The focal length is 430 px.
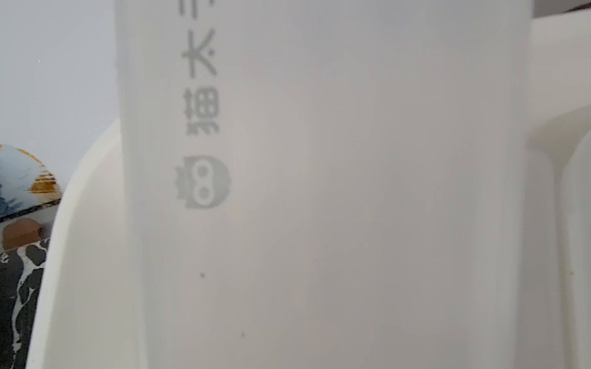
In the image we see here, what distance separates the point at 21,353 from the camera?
0.241m

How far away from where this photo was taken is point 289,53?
3.43 inches

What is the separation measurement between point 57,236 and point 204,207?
0.297ft

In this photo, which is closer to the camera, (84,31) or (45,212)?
(84,31)

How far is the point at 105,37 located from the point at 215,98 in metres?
0.126

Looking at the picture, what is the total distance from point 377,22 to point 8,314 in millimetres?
265

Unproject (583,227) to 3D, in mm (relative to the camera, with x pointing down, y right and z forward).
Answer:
(12, 83, 118)

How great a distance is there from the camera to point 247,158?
0.089 meters

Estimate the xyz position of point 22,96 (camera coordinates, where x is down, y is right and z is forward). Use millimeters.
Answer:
(-37, -128, 219)

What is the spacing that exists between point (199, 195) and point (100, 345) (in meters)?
0.096

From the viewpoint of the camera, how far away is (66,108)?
227 millimetres

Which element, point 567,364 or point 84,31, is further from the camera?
point 84,31

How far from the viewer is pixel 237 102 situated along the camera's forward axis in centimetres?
8.9

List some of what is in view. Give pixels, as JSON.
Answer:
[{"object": "frosted white pencil case", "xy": [329, 251]}]

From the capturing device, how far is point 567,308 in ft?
0.373

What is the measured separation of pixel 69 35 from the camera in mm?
190

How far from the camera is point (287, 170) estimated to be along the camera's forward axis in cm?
8.9
